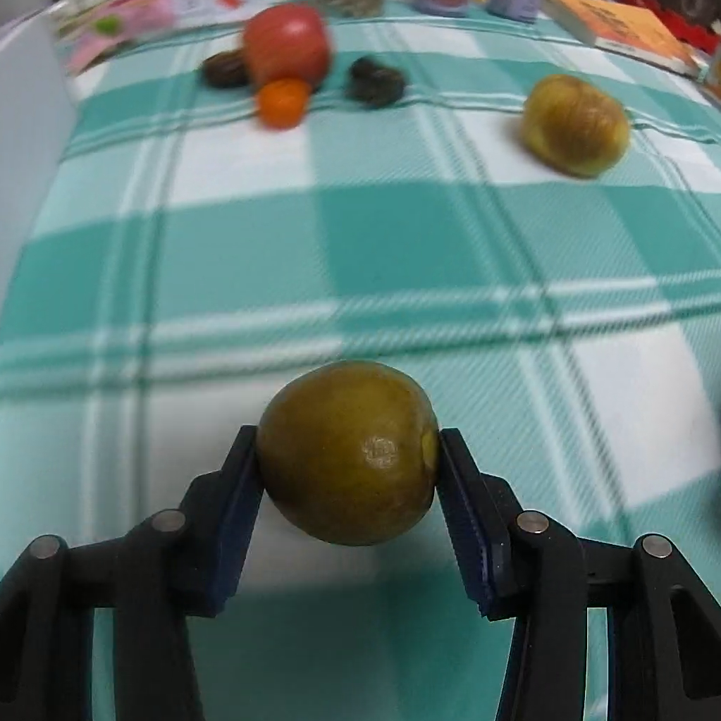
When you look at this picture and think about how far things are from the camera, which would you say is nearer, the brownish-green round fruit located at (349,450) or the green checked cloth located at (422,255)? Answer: The brownish-green round fruit.
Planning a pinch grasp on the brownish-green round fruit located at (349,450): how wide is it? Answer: Approximately 4.3 centimeters.
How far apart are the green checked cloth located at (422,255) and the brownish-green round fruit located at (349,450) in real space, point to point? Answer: Approximately 12.0 centimeters.
